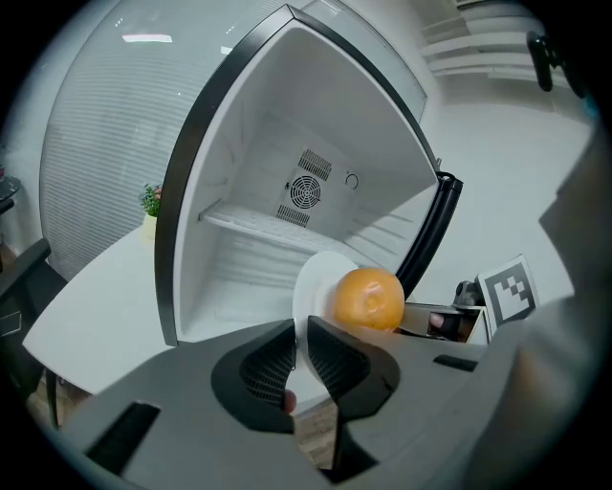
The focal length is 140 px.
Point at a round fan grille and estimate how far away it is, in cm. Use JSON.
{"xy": [304, 188], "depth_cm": 33.2}
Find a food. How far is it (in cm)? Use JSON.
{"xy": [368, 299], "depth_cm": 11.3}
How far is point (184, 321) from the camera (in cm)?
14.5
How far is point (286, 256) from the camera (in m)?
0.403
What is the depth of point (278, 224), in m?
0.273
